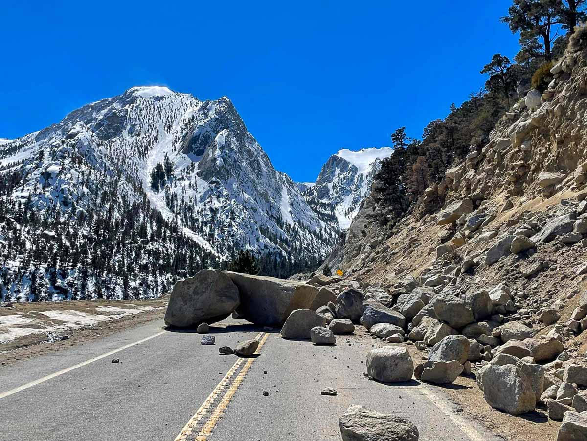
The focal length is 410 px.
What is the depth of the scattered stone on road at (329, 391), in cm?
769.5
